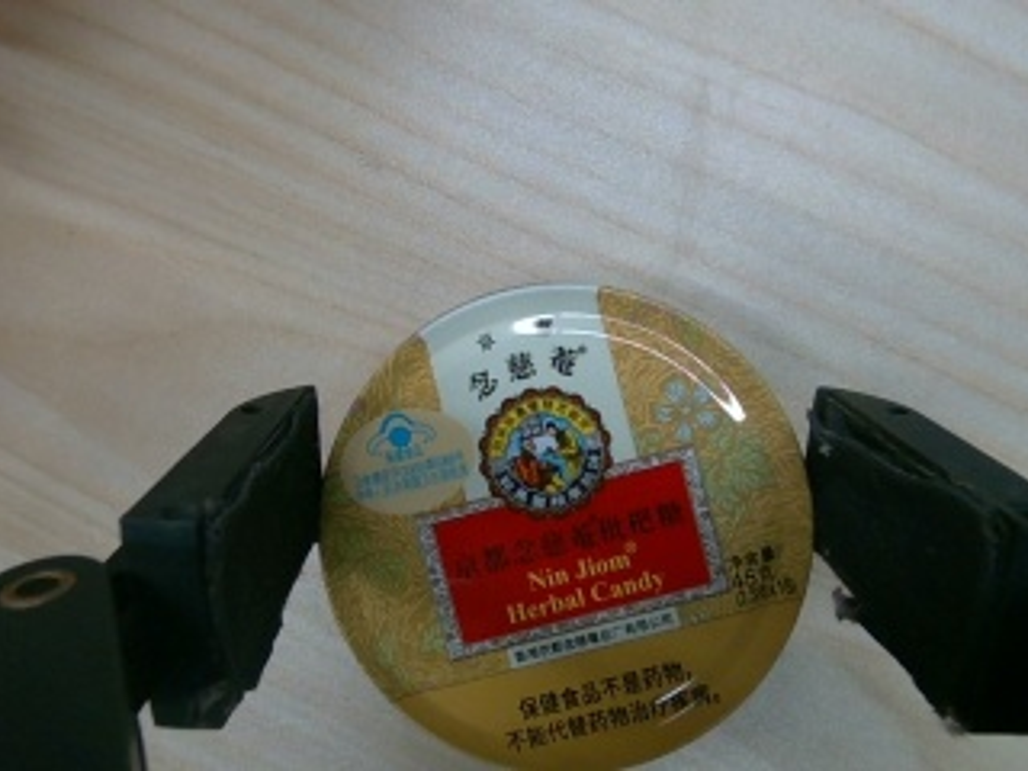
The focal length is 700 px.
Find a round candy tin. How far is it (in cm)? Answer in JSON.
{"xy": [570, 518], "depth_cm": 9.8}
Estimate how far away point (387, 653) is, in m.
0.099
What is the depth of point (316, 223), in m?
0.122
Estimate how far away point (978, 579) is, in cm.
6.4
